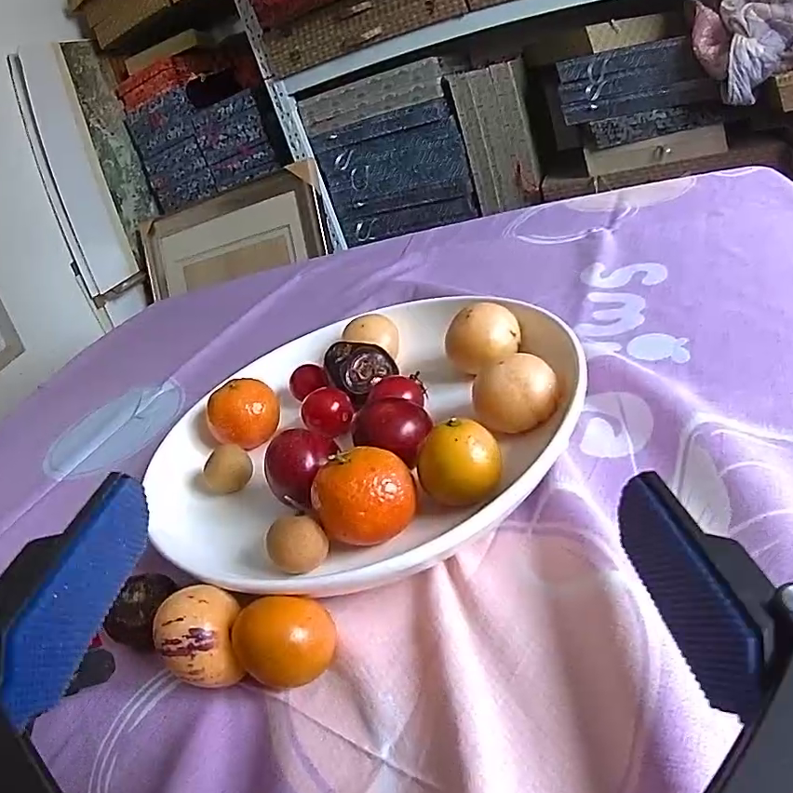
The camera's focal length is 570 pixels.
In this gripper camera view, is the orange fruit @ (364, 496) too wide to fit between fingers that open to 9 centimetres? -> No
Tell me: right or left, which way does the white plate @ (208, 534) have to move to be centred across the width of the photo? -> Right
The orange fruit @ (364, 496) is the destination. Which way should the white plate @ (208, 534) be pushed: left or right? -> Right
